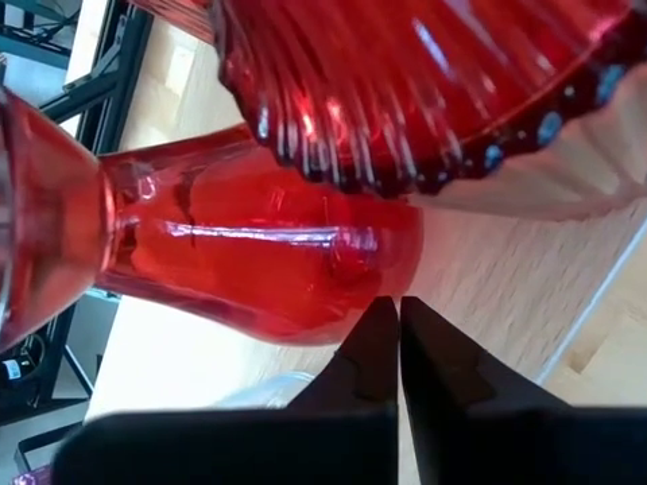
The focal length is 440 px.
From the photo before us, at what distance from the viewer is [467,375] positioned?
0.07 meters

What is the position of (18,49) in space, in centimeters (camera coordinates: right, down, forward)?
(-107.4, -68.4, 165.5)

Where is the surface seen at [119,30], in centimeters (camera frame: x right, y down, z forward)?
(-23.6, -24.7, 53.3)

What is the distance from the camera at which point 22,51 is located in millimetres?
1668

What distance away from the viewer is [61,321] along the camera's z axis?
26.21 inches

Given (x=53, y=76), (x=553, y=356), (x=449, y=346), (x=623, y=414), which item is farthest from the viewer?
(x=53, y=76)

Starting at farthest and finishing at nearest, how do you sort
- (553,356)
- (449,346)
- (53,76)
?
(53,76)
(553,356)
(449,346)

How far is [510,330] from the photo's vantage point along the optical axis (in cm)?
25.7

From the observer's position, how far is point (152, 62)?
20.56 inches

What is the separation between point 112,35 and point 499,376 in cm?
62.2

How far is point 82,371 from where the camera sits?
2.57 meters

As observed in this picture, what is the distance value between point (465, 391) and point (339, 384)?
1.8 centimetres

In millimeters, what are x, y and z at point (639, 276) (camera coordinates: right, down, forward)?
(165, 18, 216)

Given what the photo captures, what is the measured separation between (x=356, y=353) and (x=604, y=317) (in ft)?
0.70

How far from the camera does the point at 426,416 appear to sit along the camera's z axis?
8.0cm

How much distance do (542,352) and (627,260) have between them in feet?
0.23

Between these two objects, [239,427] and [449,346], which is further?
[449,346]

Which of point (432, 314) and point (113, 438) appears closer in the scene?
point (113, 438)

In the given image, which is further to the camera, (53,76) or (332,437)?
(53,76)

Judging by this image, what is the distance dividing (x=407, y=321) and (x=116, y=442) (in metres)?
0.06

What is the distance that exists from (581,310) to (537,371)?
0.146 feet

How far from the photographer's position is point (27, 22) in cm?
233.9

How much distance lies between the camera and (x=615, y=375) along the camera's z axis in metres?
0.22
